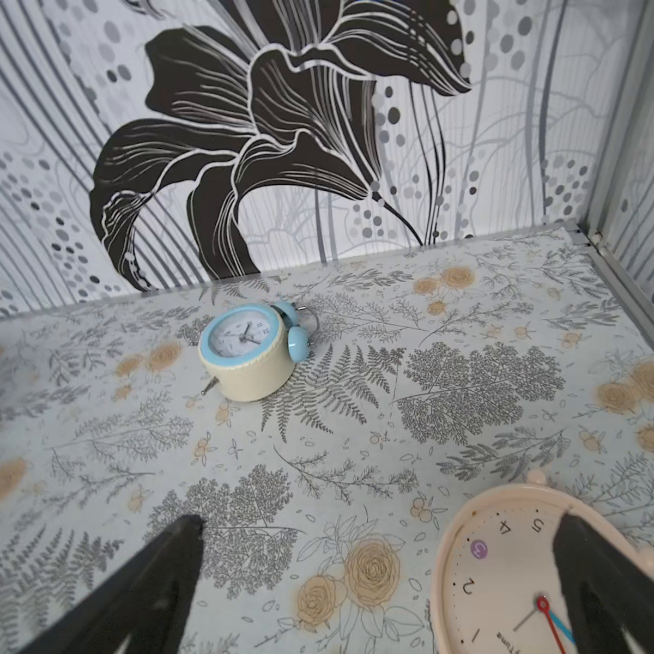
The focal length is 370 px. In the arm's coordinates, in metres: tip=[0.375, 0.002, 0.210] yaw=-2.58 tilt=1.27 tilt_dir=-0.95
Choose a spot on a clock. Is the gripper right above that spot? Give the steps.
Clock: at (493, 567)
Going straight down, the gripper lands at: (430, 649)
Offset right in the picture ≈ 0.043 m
Offset up in the picture ≈ 0.032 m
Picture right, in the arm's axes = (cos(yaw), sin(yaw)) = (cos(-2.58), sin(-2.58)) = (-0.846, -0.533)
Picture up, in the arm's axes = (-sin(yaw), cos(yaw)) = (0.533, -0.846)
Move = offset right · picture right + offset up · picture up = 0.043 · (-0.846, -0.533) + 0.032 · (0.533, -0.846) = (-0.019, -0.050) m
New position = tip + move = (0.375, 0.002) + (-0.019, -0.050) = (0.356, -0.048) m
Length of the move = √((-0.019)² + (-0.050)²) = 0.053 m
Lined up (within 0.02 m)? 0.053 ≥ 0.02, so no
